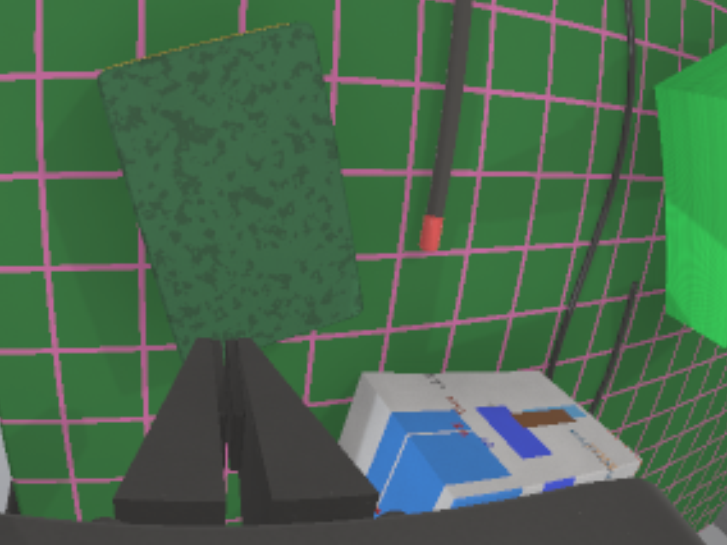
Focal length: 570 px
The distance between the lens and the sponge at <236, 185> is 144 mm.
The distance between the lens and the pencil at <454, 75> is 181 mm.
The distance between the lens and the spot at pixel <121, 264> is 165 mm.
The distance between the lens and the spot at pixel <651, 305> is 287 mm.
The distance between the lens and the spot at pixel <147, 397> is 186 mm.
The distance between the lens and the spot at pixel <67, 364> is 170 mm.
Checking the spot at pixel <520, 19> against the spot at pixel <654, 44>, the farther from the camera turns out to be the spot at pixel <654, 44>.
